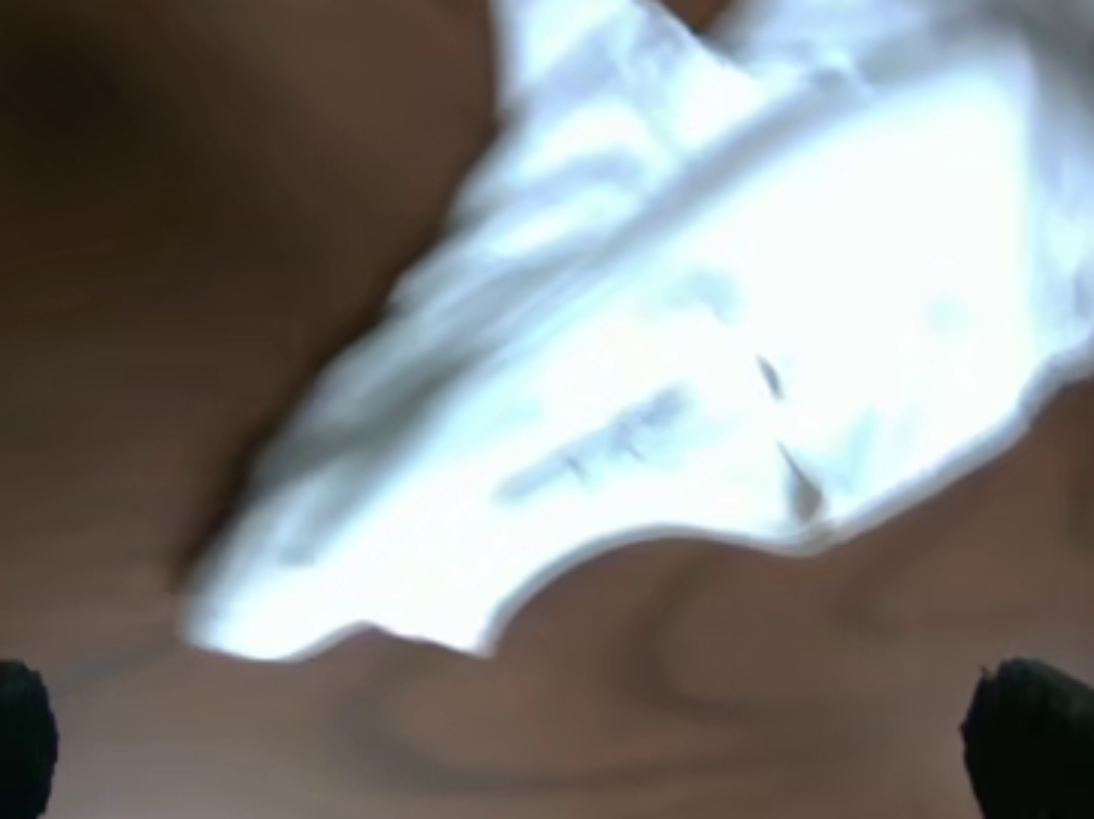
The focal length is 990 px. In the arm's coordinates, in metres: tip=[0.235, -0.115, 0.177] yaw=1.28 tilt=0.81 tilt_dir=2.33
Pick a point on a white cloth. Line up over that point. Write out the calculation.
White cloth: at (826, 225)
Going straight down, the gripper lands at: (181, 628)
Gap right in the picture ~ 0.230 m
Gap up in the picture ~ 0.151 m
Picture right, in the arm's axes = (cos(yaw), sin(yaw)) = (cos(1.28), sin(1.28)) = (0.287, 0.958)
Picture up, in the arm's axes = (-sin(yaw), cos(yaw)) = (-0.958, 0.287)
Move = gap right * picture right + gap up * picture up = 0.230 * (0.287, 0.958) + 0.151 * (-0.958, 0.287) = (-0.079, 0.264) m
New position = tip + move = (0.235, -0.115) + (-0.079, 0.264) = (0.156, 0.149) m
Distance to move = sqrt((-0.079)**2 + 0.264**2) = 0.276 m
Lined up already (within 0.02 m)? 0.276 >= 0.02, so no
